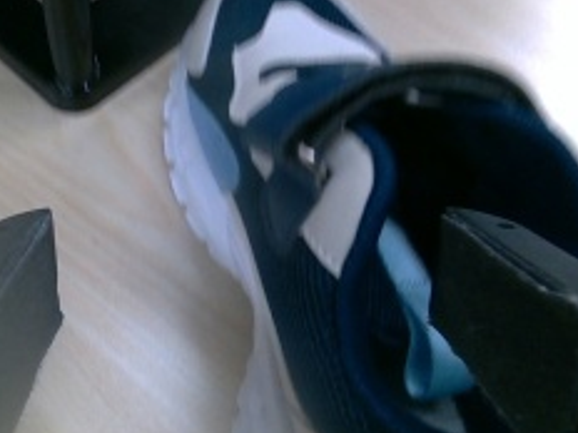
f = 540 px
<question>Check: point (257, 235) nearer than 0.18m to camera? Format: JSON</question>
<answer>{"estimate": true}</answer>
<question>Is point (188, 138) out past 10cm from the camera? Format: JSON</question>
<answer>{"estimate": true}</answer>
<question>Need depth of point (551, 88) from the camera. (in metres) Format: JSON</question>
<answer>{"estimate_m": 0.279}</answer>
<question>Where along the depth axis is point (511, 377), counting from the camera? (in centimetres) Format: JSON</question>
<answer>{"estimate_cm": 8.5}</answer>
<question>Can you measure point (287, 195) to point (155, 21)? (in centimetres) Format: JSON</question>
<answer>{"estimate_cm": 14.3}</answer>
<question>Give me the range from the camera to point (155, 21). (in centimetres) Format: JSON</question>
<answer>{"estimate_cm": 22.7}</answer>
